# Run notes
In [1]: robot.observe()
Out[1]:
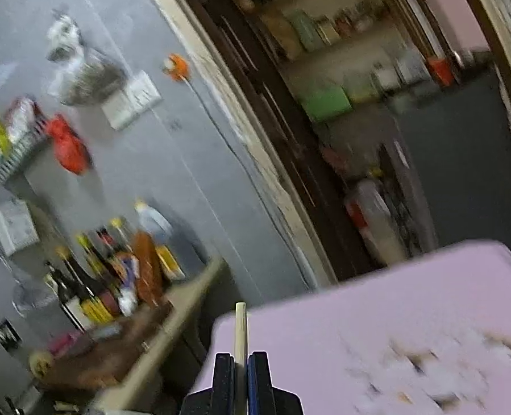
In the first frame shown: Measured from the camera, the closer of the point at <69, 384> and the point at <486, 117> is the point at <69, 384>.
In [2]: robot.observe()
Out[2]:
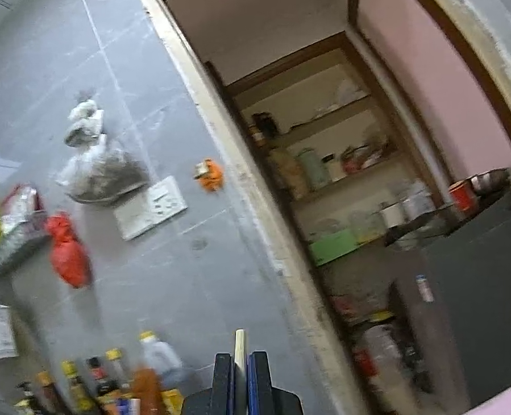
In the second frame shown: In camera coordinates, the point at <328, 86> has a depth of 212 centimeters.
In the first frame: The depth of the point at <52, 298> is 95 centimeters.
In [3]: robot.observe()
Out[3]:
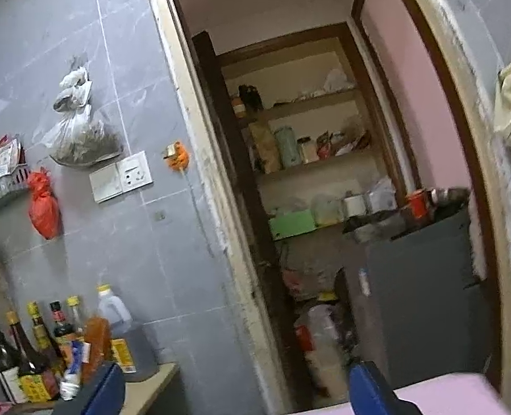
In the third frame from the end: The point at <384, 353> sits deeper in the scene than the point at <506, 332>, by 8 centimeters.
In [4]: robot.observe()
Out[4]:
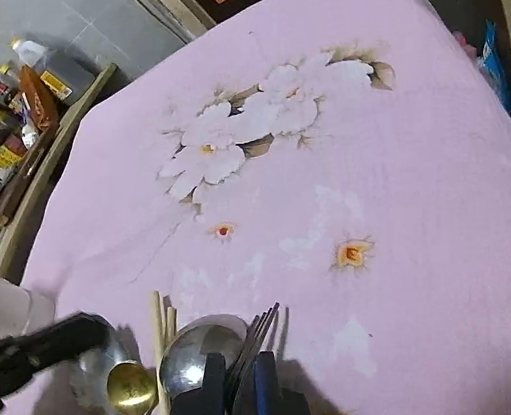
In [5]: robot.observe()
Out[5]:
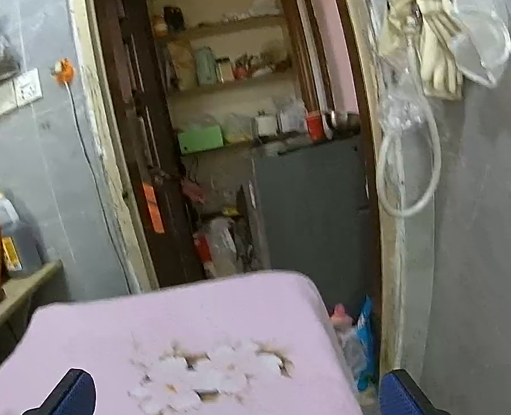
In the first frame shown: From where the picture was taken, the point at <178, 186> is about 93 centimeters away.
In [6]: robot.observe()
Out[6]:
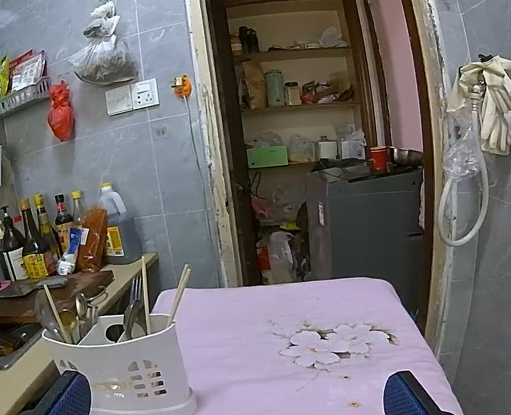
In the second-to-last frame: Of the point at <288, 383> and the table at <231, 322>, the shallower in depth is the point at <288, 383>.
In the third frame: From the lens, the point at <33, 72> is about 89 centimeters away.
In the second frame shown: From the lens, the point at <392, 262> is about 138 centimeters away.
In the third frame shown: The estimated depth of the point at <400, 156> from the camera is 189 centimeters.
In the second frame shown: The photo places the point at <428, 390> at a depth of 143 centimeters.
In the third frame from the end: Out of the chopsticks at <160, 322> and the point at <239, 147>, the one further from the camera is the point at <239, 147>.
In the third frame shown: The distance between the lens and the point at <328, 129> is 215 centimeters.
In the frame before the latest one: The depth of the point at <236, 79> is 204 centimeters.
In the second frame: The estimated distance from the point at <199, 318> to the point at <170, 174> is 33 centimeters.
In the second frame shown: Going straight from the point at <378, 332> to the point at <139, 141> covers 139 centimeters.
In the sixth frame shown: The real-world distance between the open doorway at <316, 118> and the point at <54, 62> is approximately 168 centimeters.
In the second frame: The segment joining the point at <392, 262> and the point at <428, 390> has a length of 74 centimeters.
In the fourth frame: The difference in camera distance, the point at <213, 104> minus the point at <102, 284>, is 6 centimeters.
